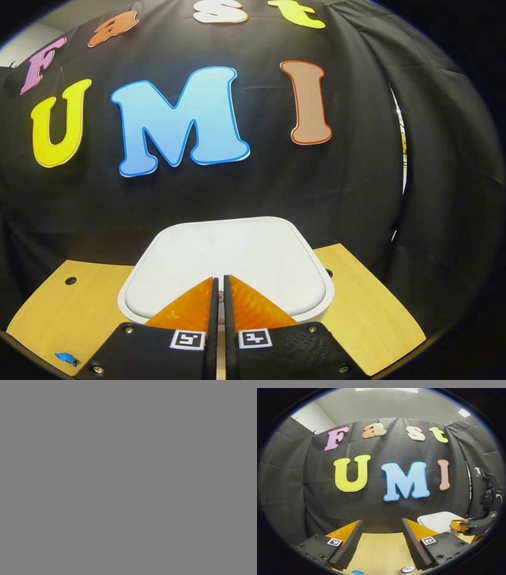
- Where along the depth axis is the point at (x=337, y=235), counting from the camera?
- 0.637 m
- Which has more distance from the camera: the white garbage bin near (x=224, y=258) or the point at (x=65, y=276)?
- the point at (x=65, y=276)
- The point at (x=353, y=85) is how far from the camera?
- 0.502 m
- How much farther from the camera is the point at (x=343, y=146) than the point at (x=103, y=306)?
- 0.259 m
